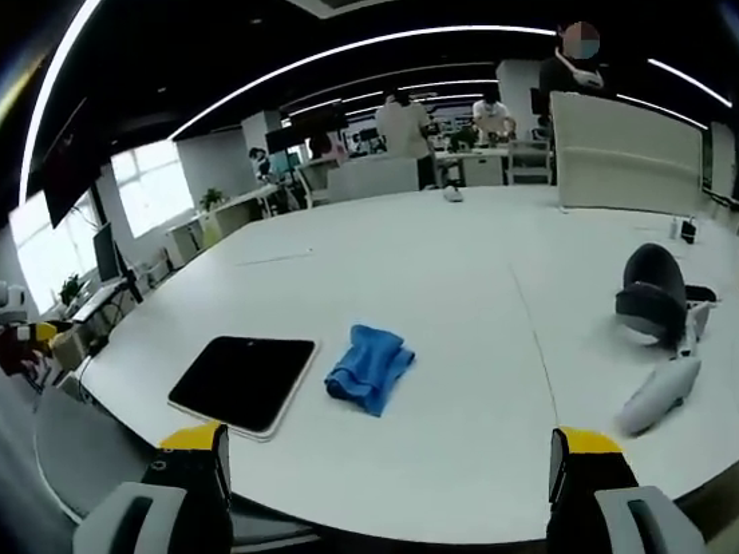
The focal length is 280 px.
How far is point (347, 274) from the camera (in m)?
0.54
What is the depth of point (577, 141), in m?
0.58
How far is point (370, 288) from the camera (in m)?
0.48
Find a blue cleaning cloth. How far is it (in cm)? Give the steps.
Position in the image: (376, 360)
Edges: (344, 356), (396, 382)
Size in pixels = √((396 - 344)² + (382 - 356)²) = 58 px
Physical size ≈ 6.3 cm
Depth = focal length · physical size / size in pixels = 280 · 6.3 / 58 = 30.4 cm
